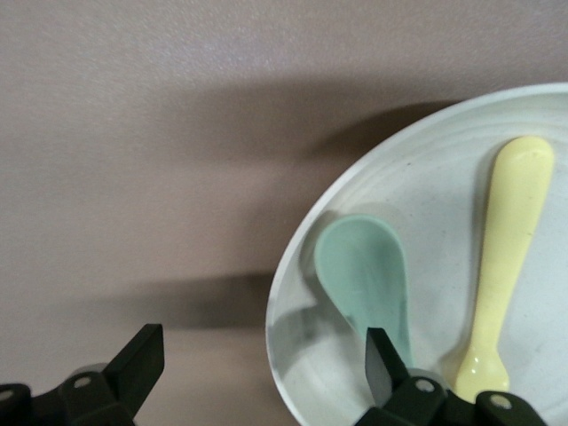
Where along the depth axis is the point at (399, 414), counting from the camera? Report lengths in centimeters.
Roughly 9.3 cm from the viewpoint.
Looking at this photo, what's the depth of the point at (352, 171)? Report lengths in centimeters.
About 12.6 cm from the camera.
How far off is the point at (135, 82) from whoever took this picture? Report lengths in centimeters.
About 12.9 cm from the camera.
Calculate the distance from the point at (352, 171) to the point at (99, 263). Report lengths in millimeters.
I get 120 mm.
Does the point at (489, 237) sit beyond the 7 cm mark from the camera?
yes
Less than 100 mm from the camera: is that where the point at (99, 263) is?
no
